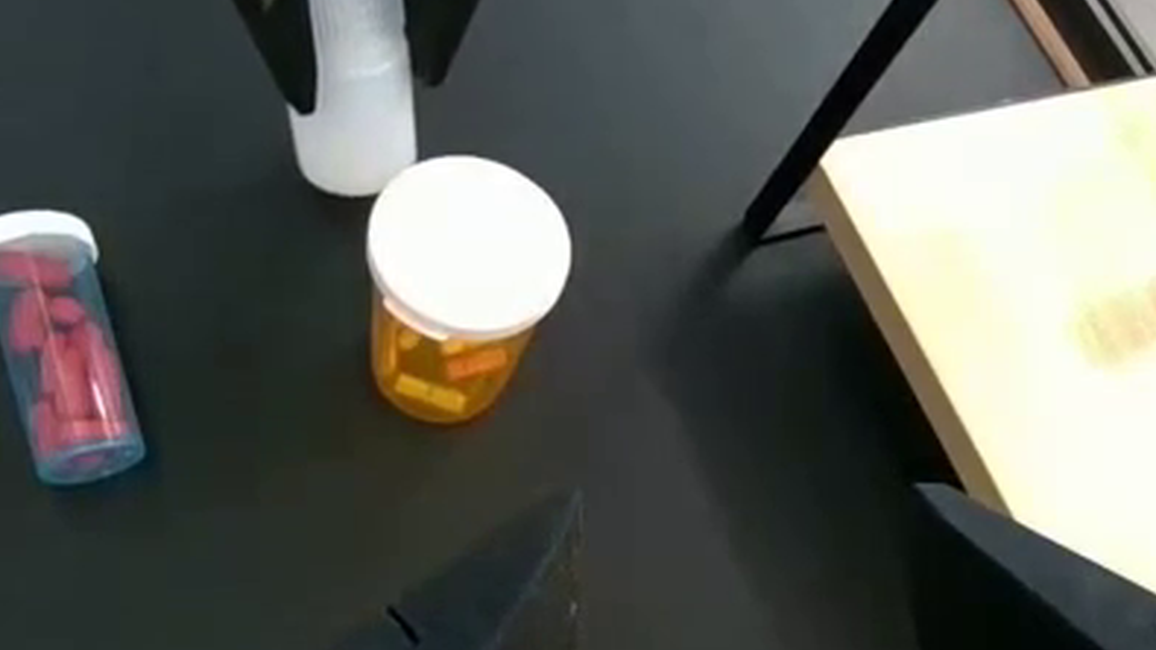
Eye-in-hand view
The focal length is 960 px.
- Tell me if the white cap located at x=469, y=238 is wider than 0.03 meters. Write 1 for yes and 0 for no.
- 1
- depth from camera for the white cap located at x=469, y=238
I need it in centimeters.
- I'd estimate 21.2 centimeters.
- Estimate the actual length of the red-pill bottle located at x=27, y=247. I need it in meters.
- I make the red-pill bottle located at x=27, y=247 about 0.066 meters.
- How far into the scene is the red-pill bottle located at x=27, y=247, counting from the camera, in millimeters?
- Close to 223 millimeters.
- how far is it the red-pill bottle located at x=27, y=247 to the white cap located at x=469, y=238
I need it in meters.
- Somewhere around 0.107 meters.
